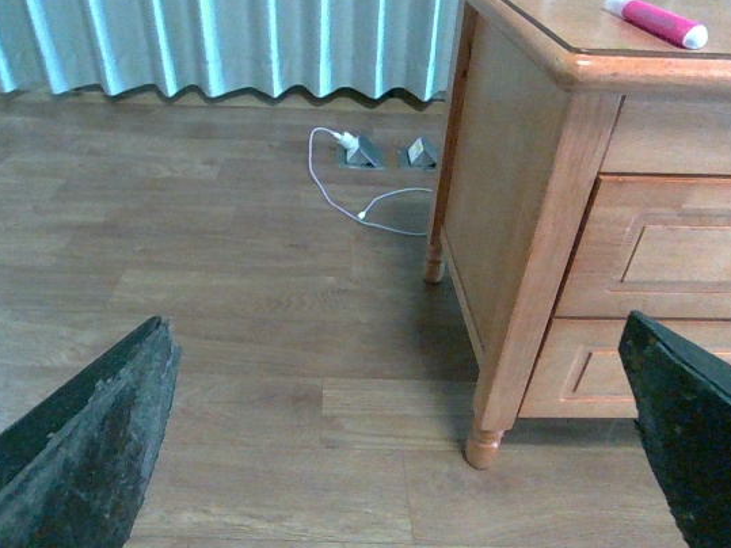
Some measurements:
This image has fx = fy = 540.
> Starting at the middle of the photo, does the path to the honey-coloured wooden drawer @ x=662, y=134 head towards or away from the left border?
away from
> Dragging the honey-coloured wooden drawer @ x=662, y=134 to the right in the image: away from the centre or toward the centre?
away from the centre
